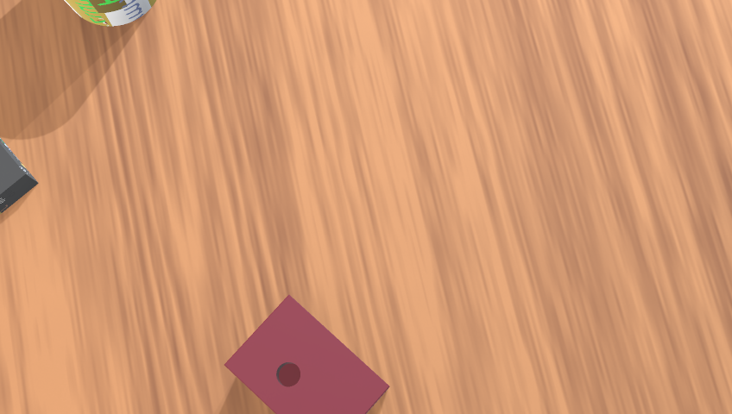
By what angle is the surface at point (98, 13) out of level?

86°

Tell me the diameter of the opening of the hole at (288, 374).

0.011 m

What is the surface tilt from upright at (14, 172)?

90°

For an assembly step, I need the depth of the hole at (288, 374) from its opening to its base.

0.012 m

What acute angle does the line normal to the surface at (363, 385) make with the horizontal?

90°

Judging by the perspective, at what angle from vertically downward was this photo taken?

13°

